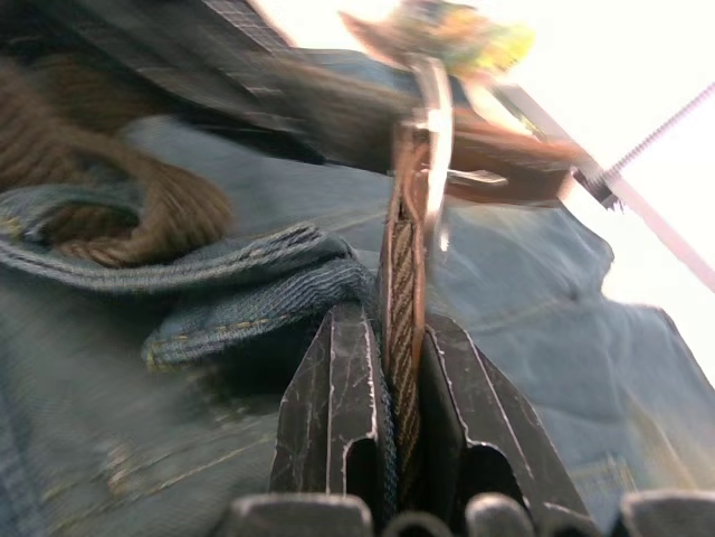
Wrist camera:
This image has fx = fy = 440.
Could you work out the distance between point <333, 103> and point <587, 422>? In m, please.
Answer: 0.20
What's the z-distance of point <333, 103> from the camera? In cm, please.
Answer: 10
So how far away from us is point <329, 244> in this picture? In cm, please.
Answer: 10
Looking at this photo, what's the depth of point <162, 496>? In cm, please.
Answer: 10
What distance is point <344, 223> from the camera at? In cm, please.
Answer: 22
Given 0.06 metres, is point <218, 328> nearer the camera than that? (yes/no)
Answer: No.
